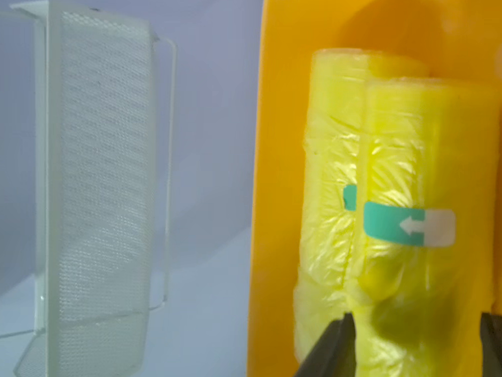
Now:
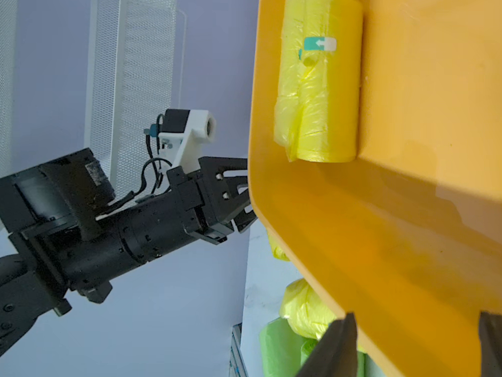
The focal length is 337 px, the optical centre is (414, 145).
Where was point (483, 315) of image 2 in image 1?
moved
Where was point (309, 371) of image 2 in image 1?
on the gripper
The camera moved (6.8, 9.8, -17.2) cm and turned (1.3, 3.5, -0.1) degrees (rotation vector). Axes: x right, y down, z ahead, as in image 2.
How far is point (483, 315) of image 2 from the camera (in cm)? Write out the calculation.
Same point in image 1: it moved, so can't triangulate
Depth by eye ≈ 9.4 cm
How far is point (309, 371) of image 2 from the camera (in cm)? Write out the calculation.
Same point in image 1: it moves with the camera, so can't triangulate
Depth by eye ≈ 7.4 cm
